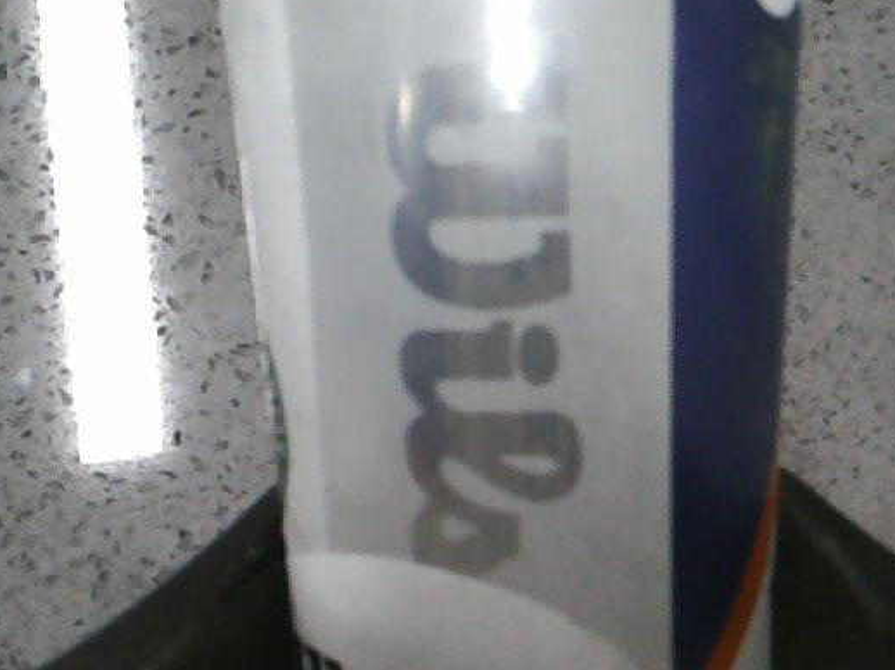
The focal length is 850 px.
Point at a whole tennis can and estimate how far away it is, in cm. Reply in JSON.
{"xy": [512, 120], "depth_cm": 6.8}
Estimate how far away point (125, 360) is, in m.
0.160
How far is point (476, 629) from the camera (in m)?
0.076
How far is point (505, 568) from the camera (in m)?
0.075
